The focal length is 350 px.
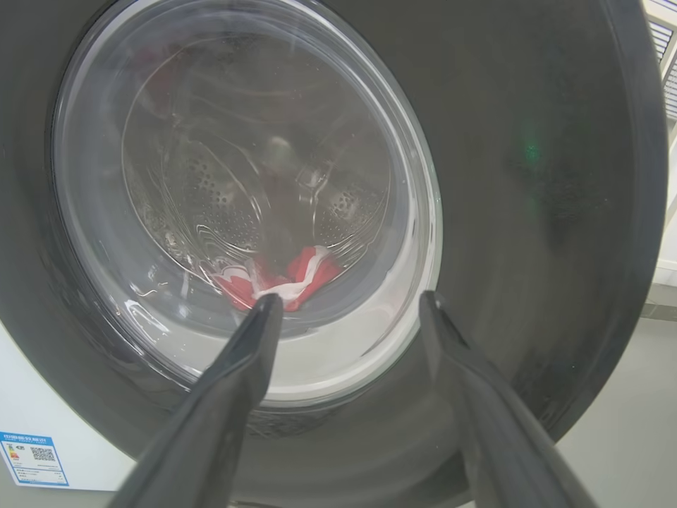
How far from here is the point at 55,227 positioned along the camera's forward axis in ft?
1.051

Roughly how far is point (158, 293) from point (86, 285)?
0.069 metres

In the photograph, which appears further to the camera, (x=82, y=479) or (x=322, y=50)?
(x=82, y=479)

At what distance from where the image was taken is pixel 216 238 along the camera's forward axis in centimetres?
41.3

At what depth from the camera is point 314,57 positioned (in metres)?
0.306

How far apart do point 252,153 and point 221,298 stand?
0.577 ft

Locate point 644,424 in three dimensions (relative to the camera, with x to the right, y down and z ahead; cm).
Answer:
(80.7, 44.8, 82.1)

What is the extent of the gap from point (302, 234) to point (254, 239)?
0.191 feet

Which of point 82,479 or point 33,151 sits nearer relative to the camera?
point 33,151

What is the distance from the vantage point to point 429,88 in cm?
28.0

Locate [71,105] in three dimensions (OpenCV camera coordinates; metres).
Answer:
(-0.229, -0.128, 0.299)

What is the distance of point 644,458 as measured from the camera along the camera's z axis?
0.719 metres

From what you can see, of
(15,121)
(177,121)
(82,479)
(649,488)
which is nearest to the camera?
(15,121)

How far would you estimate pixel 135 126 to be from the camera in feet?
1.085

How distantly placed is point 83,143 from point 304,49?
216mm

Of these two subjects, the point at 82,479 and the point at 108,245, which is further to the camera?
the point at 82,479

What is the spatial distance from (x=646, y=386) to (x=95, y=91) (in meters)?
1.449

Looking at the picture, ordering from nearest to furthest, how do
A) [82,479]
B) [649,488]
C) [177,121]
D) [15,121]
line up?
[15,121] → [177,121] → [82,479] → [649,488]

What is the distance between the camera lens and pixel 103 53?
0.289 metres

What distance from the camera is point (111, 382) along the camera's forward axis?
13.69 inches

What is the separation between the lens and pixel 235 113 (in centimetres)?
34.8

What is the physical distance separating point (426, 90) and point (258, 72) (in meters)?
0.153

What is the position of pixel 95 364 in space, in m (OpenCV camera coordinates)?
(-0.245, 0.112, 0.342)
